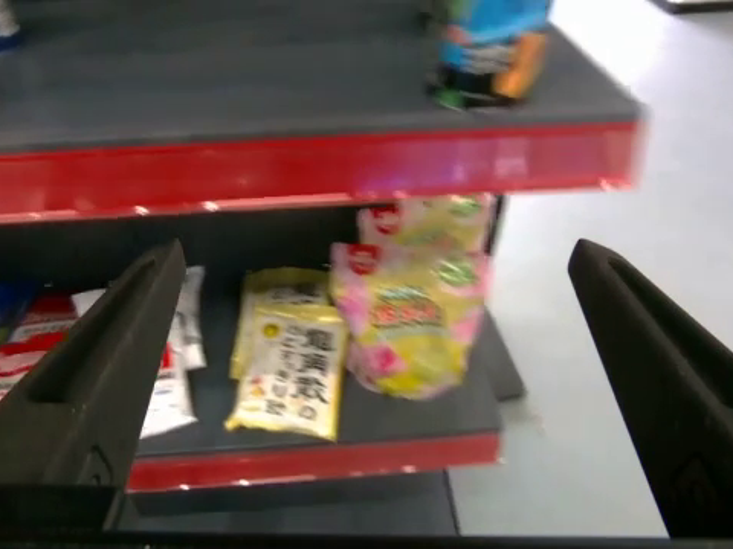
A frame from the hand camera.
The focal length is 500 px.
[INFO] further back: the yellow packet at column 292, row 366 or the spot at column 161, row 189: The yellow packet at column 292, row 366.
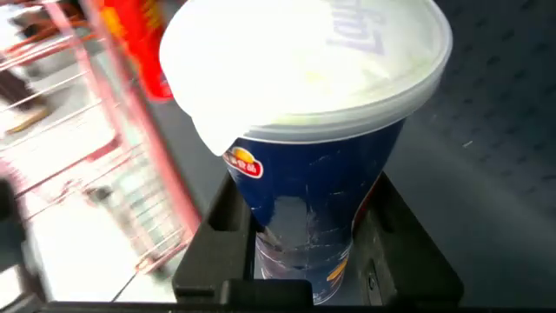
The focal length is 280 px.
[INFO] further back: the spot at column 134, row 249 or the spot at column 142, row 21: The spot at column 134, row 249.
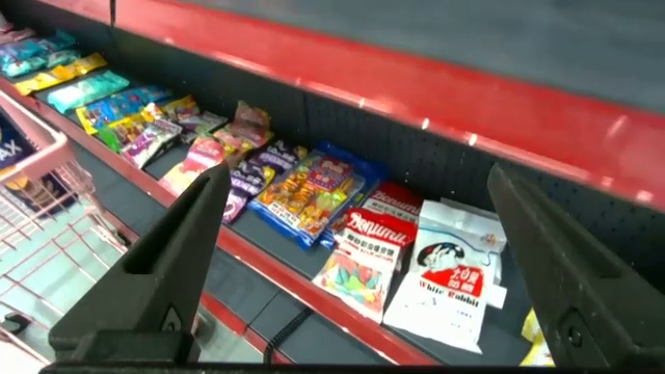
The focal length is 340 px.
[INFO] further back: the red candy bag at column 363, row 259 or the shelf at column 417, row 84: The red candy bag.
